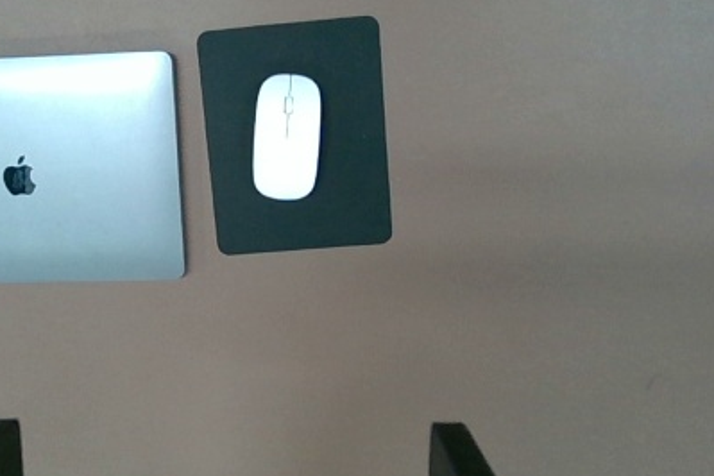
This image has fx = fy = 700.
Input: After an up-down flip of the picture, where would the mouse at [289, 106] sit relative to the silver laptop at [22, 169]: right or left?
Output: right
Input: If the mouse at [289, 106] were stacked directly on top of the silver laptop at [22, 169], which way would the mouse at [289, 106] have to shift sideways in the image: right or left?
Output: left
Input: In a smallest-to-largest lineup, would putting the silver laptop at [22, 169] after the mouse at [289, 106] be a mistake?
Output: no
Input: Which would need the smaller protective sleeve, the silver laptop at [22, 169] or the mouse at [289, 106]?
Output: the mouse
